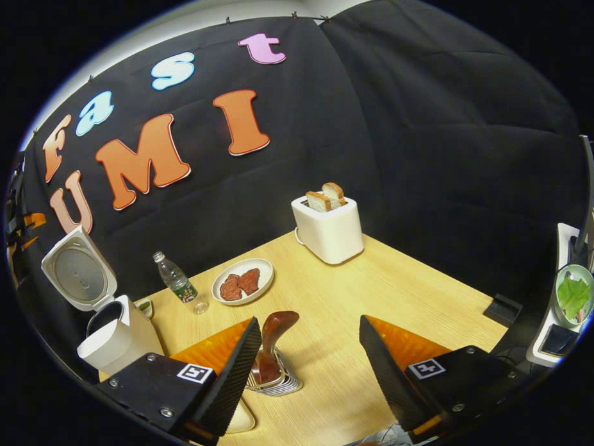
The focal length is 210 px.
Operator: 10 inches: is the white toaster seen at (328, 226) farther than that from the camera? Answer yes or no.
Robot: yes
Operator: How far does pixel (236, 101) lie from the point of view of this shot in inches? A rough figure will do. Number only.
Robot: 26
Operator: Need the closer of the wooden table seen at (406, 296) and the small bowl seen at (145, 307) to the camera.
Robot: wooden table
